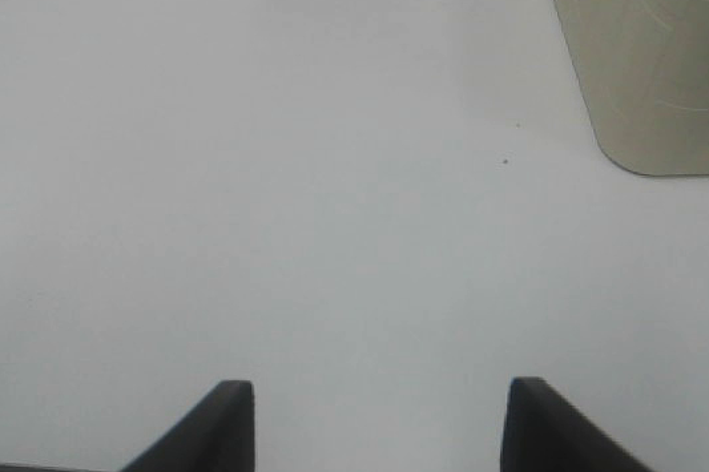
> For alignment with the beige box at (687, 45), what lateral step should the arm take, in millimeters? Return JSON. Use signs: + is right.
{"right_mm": 157}
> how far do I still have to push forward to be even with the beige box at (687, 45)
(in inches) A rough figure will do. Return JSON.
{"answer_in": 9}
